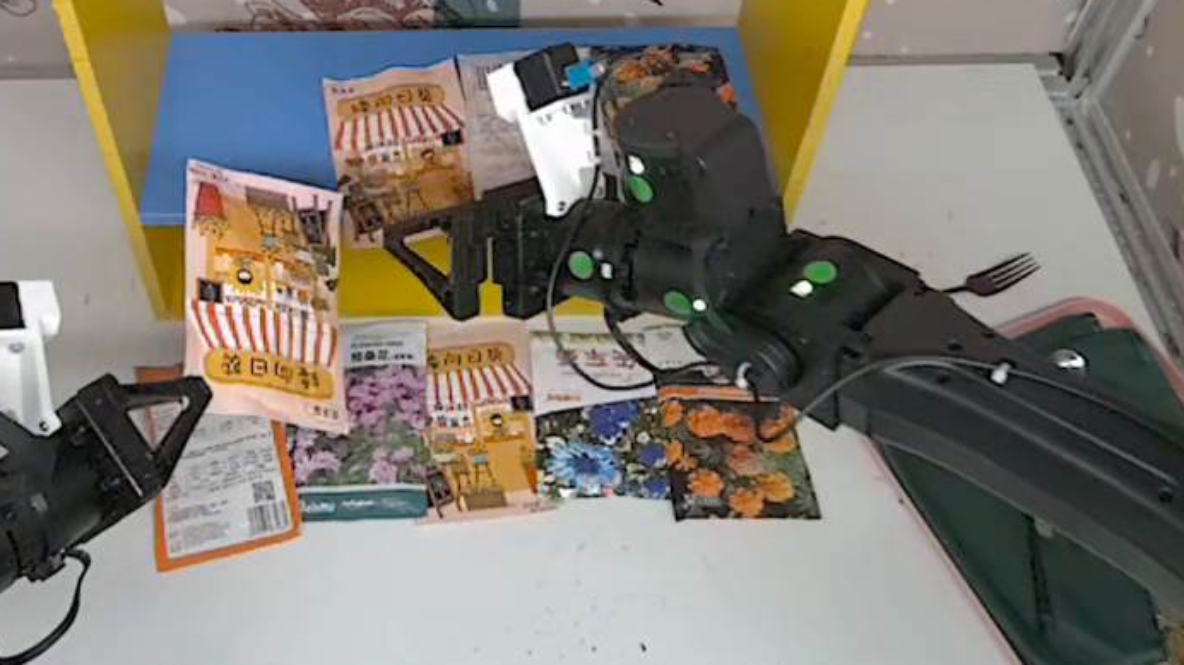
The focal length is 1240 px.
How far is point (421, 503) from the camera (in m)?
0.938
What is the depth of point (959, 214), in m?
1.120
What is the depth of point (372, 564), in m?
0.920
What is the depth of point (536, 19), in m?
1.249
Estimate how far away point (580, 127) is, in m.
0.697
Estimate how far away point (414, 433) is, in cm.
97.1
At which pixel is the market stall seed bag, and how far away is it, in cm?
(481, 417), 98.6 cm
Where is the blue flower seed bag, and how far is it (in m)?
(570, 465), 0.955 m
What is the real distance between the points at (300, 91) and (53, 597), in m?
0.495
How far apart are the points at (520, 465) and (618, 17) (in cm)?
49.9
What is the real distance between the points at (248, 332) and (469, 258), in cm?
16.9
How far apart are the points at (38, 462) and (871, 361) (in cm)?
40.8
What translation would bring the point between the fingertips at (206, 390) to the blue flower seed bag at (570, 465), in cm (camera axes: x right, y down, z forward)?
24.0, 9.7, 22.3
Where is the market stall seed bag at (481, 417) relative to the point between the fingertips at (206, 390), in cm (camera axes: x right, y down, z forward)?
17.3, 6.6, 25.4
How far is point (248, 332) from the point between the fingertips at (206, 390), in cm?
4.9
